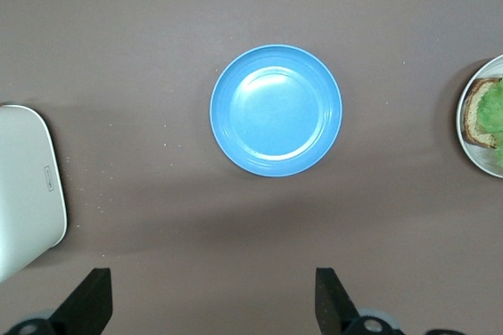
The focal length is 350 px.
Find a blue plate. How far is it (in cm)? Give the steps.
Pixel: (276, 110)
Edges: (210, 110), (342, 110)
Span in pixels = 342 - 210 = 132 px
Physical span ≈ 20.0 cm
Distance from the camera = focal length * physical span / span in pixels = 350 * 20.0 / 132 = 53.0 cm
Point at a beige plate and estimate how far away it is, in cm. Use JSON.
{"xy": [471, 150], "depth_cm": 53.8}
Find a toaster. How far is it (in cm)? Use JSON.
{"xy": [1, 185], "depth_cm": 41.1}
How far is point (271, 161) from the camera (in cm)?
54.1
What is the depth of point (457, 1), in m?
0.52
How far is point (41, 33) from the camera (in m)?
0.53
